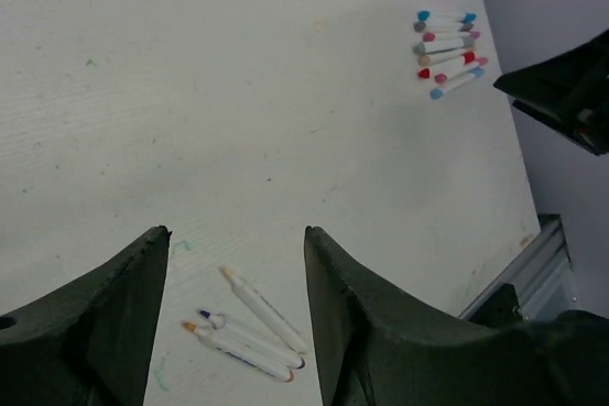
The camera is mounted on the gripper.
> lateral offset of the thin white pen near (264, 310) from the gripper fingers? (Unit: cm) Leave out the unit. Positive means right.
+0.8
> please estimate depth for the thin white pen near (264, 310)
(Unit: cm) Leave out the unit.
35.9
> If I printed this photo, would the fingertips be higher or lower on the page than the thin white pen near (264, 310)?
higher
